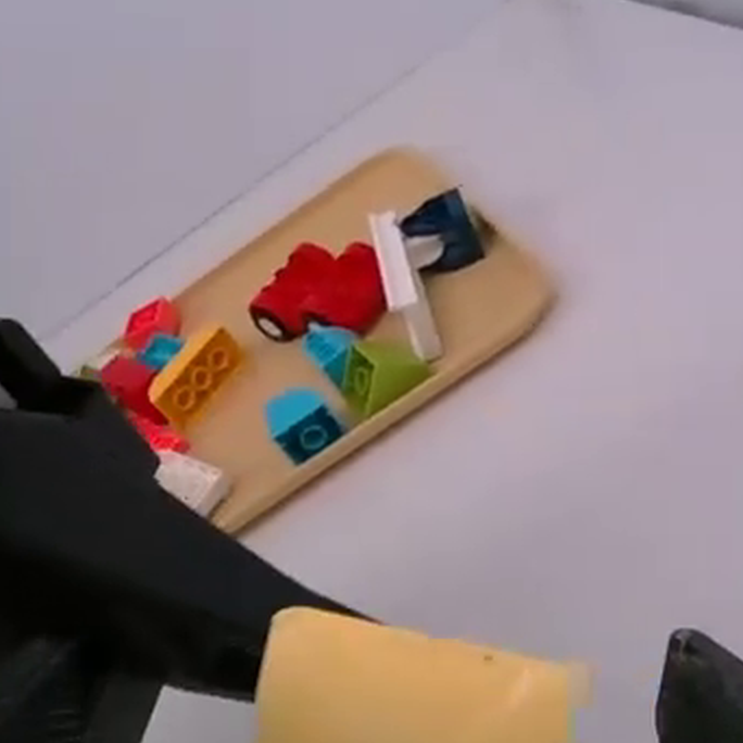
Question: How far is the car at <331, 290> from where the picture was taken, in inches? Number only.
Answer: 19.1

